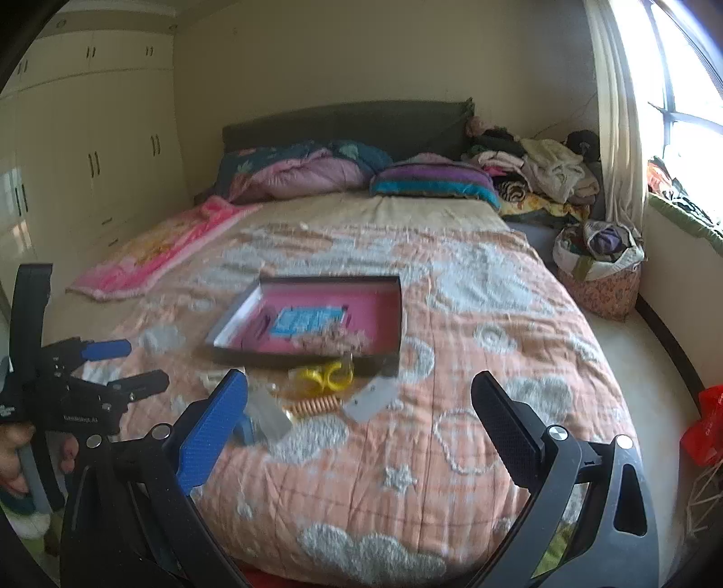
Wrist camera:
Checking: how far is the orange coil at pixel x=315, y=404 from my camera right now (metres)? 0.325
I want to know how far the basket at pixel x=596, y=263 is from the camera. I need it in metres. 1.011
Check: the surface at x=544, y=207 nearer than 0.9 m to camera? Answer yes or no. no
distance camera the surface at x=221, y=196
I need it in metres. 1.399
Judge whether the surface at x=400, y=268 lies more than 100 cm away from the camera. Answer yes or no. no
